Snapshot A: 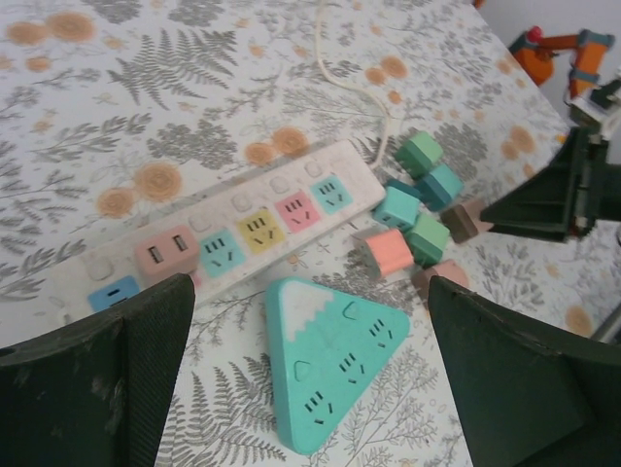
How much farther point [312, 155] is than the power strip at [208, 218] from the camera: 6.3 centimetres.
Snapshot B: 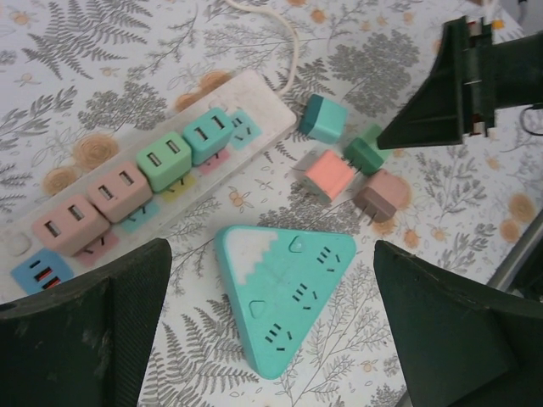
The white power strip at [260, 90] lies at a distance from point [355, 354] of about 28.5 centimetres.
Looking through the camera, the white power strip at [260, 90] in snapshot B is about 34.7 centimetres away.
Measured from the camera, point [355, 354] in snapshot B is 32.9 centimetres away.
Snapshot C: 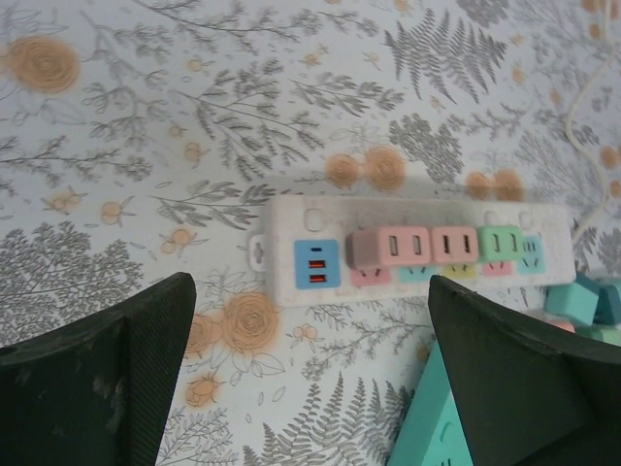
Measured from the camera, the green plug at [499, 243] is 27.0 centimetres away.
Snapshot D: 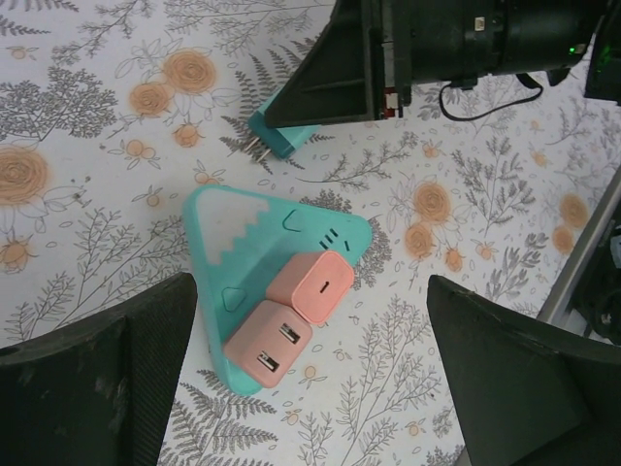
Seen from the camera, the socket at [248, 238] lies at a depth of 24.4 centimetres.
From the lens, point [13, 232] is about 24.2 centimetres away.
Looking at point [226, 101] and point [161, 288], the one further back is point [226, 101].
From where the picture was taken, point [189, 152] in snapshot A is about 37.7 centimetres away.
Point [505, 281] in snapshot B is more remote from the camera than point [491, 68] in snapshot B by 12.3 centimetres.
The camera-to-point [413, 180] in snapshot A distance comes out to 46.1 centimetres.
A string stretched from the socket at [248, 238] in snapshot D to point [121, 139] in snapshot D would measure 12.6 centimetres.
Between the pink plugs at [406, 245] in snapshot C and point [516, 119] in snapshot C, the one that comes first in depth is the pink plugs at [406, 245] in snapshot C.
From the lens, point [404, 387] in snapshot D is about 30.0 centimetres away.
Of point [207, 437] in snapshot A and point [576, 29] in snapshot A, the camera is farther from point [576, 29] in snapshot A.
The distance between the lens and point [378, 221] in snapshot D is 32.8 centimetres.
